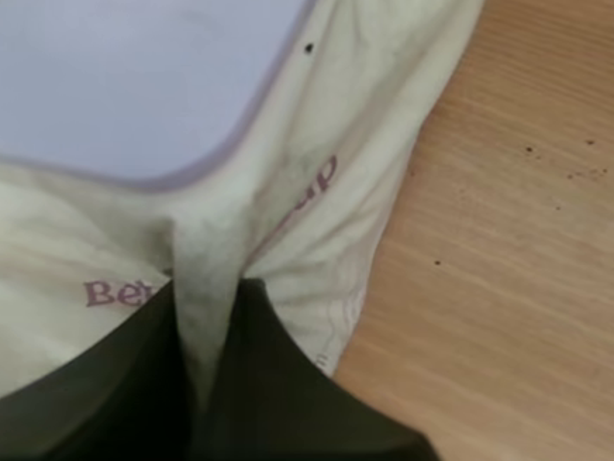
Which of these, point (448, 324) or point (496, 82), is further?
point (496, 82)

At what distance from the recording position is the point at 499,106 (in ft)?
0.61

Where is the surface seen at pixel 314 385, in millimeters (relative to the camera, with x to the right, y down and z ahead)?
(1, 21, 76)

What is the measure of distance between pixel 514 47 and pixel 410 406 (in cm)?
12.9

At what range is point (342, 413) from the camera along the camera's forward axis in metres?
0.07

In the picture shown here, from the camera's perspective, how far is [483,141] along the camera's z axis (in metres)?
0.18

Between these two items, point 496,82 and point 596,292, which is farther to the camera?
point 496,82

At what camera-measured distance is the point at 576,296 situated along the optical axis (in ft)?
0.52

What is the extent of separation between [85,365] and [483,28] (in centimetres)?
17.9

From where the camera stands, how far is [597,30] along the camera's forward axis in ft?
0.64

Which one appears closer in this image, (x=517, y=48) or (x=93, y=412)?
(x=93, y=412)

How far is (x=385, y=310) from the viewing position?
0.16 meters

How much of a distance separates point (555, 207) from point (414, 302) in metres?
0.05

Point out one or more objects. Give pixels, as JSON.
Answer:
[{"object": "flat lilac plastic lid", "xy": [145, 13]}]

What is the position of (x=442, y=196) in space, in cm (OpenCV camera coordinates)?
(4.2, -1.1, 17.3)

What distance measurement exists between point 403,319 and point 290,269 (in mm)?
38

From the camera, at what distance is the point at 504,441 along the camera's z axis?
14.5 cm

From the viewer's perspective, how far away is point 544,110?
183mm
